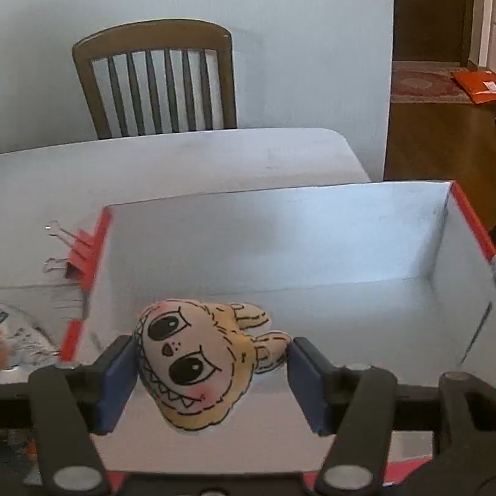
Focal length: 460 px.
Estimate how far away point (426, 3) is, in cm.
238.7
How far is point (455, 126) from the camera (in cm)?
209.2
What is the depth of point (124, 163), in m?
0.61
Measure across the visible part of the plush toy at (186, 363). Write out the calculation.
True size ~ 4.6 cm
Edge pixels: (151, 397), (248, 304)
Apparent size = sqrt((248 - 151)**2 + (397 - 304)**2) = 134 px
